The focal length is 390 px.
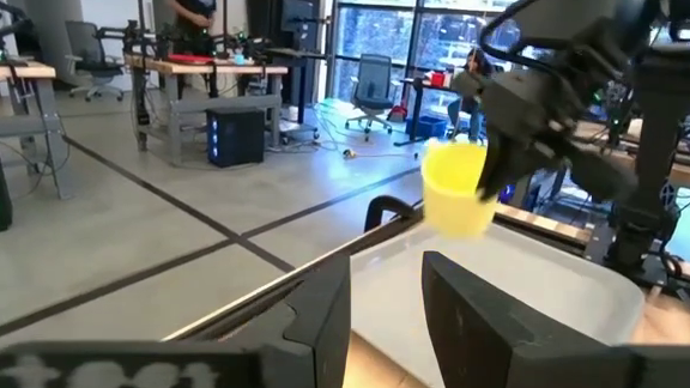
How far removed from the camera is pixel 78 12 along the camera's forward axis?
5.343 metres

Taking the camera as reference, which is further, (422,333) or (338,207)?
(338,207)

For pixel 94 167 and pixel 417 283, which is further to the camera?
pixel 94 167

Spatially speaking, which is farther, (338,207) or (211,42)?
(211,42)

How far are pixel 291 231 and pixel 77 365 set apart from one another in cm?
261.6

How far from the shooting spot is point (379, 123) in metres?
5.872

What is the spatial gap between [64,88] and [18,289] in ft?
16.596

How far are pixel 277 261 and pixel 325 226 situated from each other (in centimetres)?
57.4

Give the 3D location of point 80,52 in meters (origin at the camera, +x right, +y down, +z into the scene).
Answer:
(-3.727, -2.002, 5.569)

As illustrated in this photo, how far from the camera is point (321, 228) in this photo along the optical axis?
2708mm

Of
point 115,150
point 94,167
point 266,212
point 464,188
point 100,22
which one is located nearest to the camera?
point 464,188

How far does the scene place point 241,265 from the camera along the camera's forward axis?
2175 mm

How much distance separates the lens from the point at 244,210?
2855 millimetres

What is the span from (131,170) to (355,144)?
101.61 inches

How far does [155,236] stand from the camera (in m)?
2.371

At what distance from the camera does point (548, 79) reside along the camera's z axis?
1.006 ft

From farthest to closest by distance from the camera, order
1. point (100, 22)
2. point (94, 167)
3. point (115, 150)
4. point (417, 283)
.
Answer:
point (100, 22) → point (115, 150) → point (94, 167) → point (417, 283)

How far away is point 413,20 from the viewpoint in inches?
201.20

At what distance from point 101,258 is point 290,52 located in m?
3.050

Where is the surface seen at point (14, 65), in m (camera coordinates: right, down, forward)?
(-1.893, -0.738, 2.273)

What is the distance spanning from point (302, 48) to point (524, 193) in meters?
3.417

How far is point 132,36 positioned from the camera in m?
3.628

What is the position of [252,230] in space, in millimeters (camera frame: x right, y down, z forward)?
(-612, 244, 2583)
